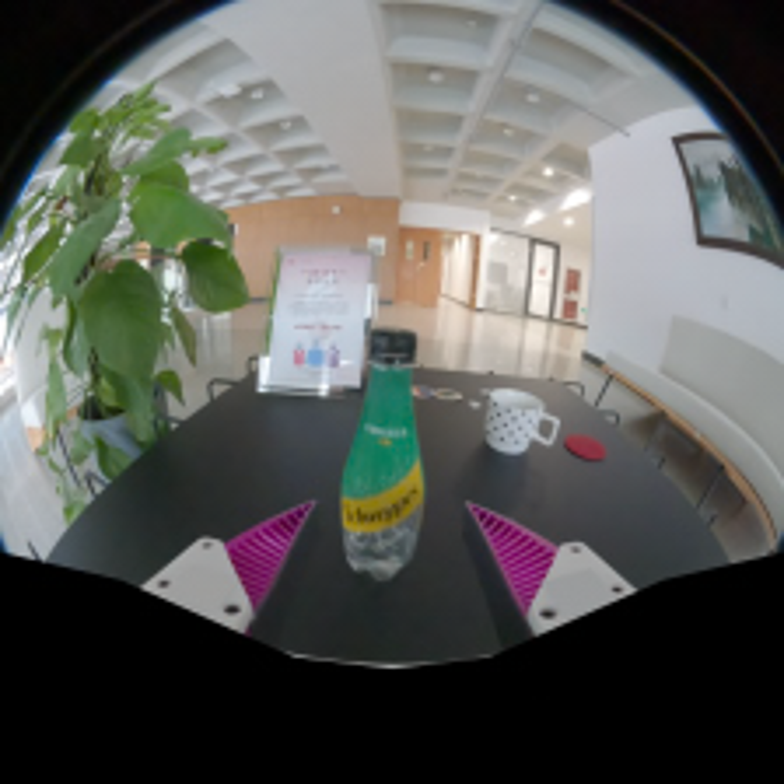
Q: how wide the green bottle is?
A: 5.3 cm
Q: The green bottle and the white mug: which is further from the camera?
A: The white mug
